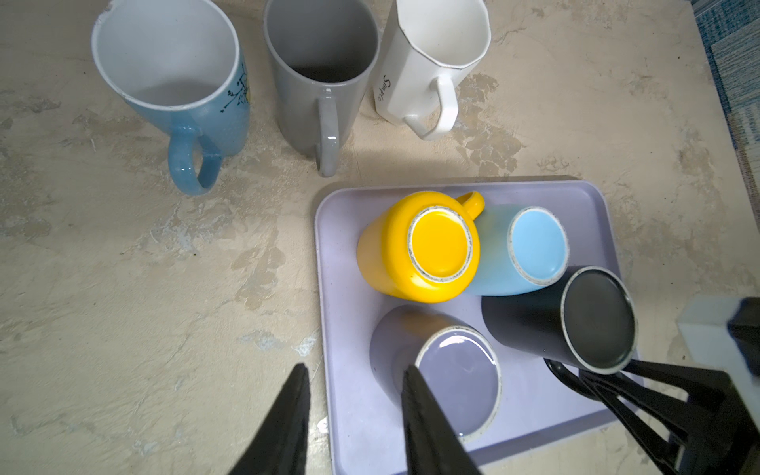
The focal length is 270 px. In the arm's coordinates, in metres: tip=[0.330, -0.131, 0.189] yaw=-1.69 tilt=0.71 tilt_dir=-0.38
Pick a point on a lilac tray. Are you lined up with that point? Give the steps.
Lilac tray: at (542, 414)
Where the gripper would land if lowered vertically: (324, 327)
Offset right in the picture ≈ 0.245 m
Offset up in the picture ≈ -0.097 m
Picture right, in the arm's axes = (cos(yaw), sin(yaw)) = (cos(-1.69), sin(-1.69)) = (-0.119, -0.993)
Picture up, in the arm's axes = (-sin(yaw), cos(yaw)) = (0.993, -0.119)
Move = offset right × picture right + offset up × picture up = 0.245 × (-0.119, -0.993) + (-0.097) × (0.993, -0.119) = (-0.125, -0.232) m
Goal = tip + move = (0.330, -0.131) + (-0.125, -0.232) = (0.205, -0.363) m
Distance to move = √((-0.125)² + (-0.232)²) = 0.264 m
Lined up (within 0.02 m)? 0.264 ≥ 0.02, so no
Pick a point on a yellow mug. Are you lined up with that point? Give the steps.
Yellow mug: at (418, 249)
Where the gripper would land if lowered vertically: (324, 327)
Offset right in the picture ≈ 0.057 m
Offset up in the picture ≈ 0.057 m
Picture right, in the arm's axes = (cos(yaw), sin(yaw)) = (cos(-1.69), sin(-1.69)) = (-0.119, -0.993)
Picture up, in the arm's axes = (-sin(yaw), cos(yaw)) = (0.993, -0.119)
Move = offset right × picture right + offset up × picture up = 0.057 × (-0.119, -0.993) + 0.057 × (0.993, -0.119) = (0.050, -0.063) m
Goal = tip + move = (0.330, -0.131) + (0.050, -0.063) = (0.380, -0.194) m
Distance to move = √(0.050² + (-0.063)²) = 0.080 m
Lined up (within 0.02 m)? 0.080 ≥ 0.02, so no
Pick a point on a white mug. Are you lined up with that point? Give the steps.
White mug: at (436, 37)
Where the gripper would land if lowered vertically: (324, 327)
Offset right in the picture ≈ 0.095 m
Offset up in the picture ≈ 0.253 m
Picture right, in the arm's axes = (cos(yaw), sin(yaw)) = (cos(-1.69), sin(-1.69)) = (-0.119, -0.993)
Picture up, in the arm's axes = (-sin(yaw), cos(yaw)) = (0.993, -0.119)
Move = offset right × picture right + offset up × picture up = 0.095 × (-0.119, -0.993) + 0.253 × (0.993, -0.119) = (0.240, -0.124) m
Goal = tip + move = (0.330, -0.131) + (0.240, -0.124) = (0.570, -0.255) m
Distance to move = √(0.240² + (-0.124)²) = 0.270 m
Lined up (within 0.02 m)? 0.270 ≥ 0.02, so no
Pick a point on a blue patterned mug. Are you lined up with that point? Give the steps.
Blue patterned mug: at (167, 56)
Where the gripper would land if lowered vertically: (324, 327)
Offset right in the picture ≈ -0.132 m
Offset up in the picture ≈ 0.201 m
Picture right, in the arm's axes = (cos(yaw), sin(yaw)) = (cos(-1.69), sin(-1.69)) = (-0.119, -0.993)
Picture up, in the arm's axes = (-sin(yaw), cos(yaw)) = (0.993, -0.119)
Move = offset right × picture right + offset up × picture up = -0.132 × (-0.119, -0.993) + 0.201 × (0.993, -0.119) = (0.215, 0.107) m
Goal = tip + move = (0.330, -0.131) + (0.215, 0.107) = (0.545, -0.024) m
Distance to move = √(0.215² + 0.107²) = 0.240 m
Lined up (within 0.02 m)? 0.240 ≥ 0.02, so no
